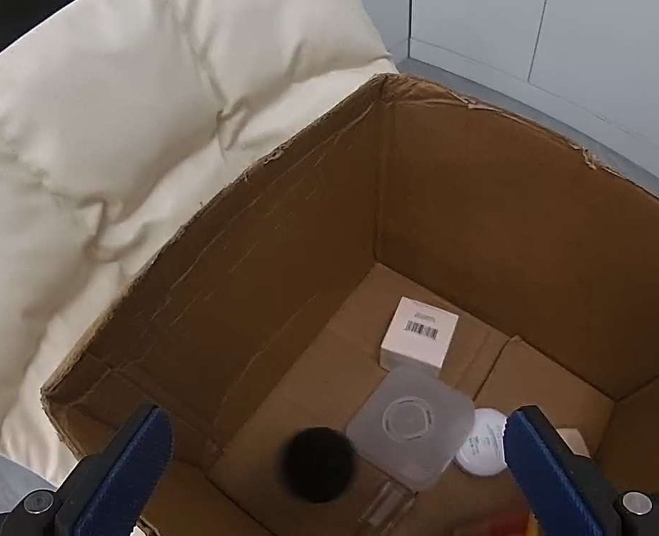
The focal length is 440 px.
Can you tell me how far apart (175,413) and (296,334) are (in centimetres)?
13.3

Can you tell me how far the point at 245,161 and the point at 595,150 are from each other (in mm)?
1125

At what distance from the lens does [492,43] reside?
1131mm

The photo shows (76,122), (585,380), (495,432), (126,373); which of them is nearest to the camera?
(126,373)

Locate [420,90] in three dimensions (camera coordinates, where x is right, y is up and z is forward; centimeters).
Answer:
(5.7, 11.3, 25.8)

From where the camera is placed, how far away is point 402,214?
14.12 inches

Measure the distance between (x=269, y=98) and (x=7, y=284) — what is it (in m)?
0.27

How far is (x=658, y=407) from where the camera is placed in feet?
0.82

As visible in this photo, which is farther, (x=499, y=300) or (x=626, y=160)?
(x=626, y=160)

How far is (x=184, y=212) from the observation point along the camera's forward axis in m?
0.35

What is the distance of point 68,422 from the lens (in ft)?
0.51

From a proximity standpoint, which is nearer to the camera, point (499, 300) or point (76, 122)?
point (76, 122)

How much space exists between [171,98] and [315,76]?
13.7 cm

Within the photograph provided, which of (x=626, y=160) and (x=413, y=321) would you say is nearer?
(x=413, y=321)

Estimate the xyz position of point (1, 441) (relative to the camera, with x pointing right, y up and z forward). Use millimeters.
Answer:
(-217, -110, 212)

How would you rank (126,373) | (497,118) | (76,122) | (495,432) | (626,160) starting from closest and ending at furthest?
(126,373), (497,118), (76,122), (495,432), (626,160)

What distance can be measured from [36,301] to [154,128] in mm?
156

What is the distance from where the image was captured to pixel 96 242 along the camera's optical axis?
0.995 ft

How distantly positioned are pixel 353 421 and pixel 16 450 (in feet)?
0.82

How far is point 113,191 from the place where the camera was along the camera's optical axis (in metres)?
0.30

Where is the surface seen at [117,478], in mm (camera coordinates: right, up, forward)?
(-45, -44, 77)

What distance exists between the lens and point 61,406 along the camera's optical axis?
0.528 feet

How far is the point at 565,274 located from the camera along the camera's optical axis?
0.28 metres
